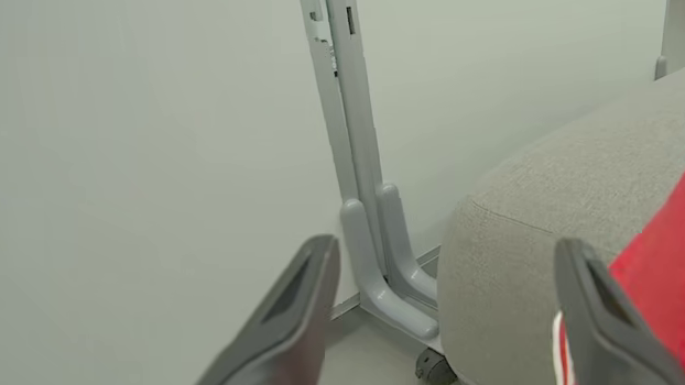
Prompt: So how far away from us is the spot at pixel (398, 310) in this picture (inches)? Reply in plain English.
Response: The distance between the camera and the spot at pixel (398, 310) comes out to 30.5 in.

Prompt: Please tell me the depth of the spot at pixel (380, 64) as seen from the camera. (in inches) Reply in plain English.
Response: The spot at pixel (380, 64) appears at a camera distance of 29.7 in.

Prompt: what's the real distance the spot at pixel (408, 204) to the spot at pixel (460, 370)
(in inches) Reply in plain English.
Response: The actual distance between the spot at pixel (408, 204) and the spot at pixel (460, 370) is close to 12.7 in.

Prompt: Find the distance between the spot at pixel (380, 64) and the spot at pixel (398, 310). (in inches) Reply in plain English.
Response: Straight-line distance, the spot at pixel (380, 64) to the spot at pixel (398, 310): 13.7 in.

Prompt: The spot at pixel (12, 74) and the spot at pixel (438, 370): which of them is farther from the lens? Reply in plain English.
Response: Looking at the spot at pixel (12, 74) and the spot at pixel (438, 370), the one further back is the spot at pixel (438, 370).

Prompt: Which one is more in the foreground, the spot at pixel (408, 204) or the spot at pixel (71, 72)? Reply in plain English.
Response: Between the spot at pixel (408, 204) and the spot at pixel (71, 72), the lens is nearest to the spot at pixel (71, 72).

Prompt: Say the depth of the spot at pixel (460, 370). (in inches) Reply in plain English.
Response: Along the camera's viewing axis, the spot at pixel (460, 370) is 22.9 in out.

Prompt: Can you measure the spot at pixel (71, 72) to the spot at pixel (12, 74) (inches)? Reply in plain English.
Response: Measured point to point, the spot at pixel (71, 72) and the spot at pixel (12, 74) are 1.8 in apart.

